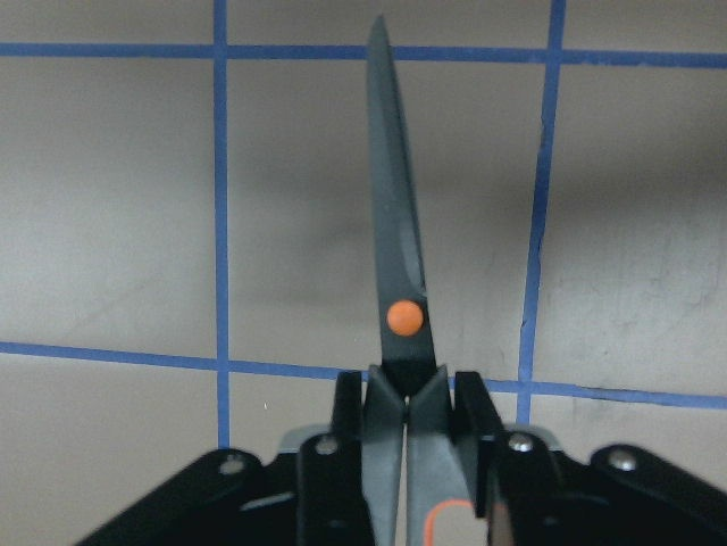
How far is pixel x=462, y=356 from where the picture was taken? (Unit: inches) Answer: About 15.5 inches.
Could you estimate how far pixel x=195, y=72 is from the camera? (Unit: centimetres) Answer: About 39.9 centimetres.
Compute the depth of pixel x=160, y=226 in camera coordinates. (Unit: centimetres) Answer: About 41.5 centimetres.
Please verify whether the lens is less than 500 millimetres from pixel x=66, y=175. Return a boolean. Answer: True
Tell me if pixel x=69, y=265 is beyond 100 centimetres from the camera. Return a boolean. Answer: False
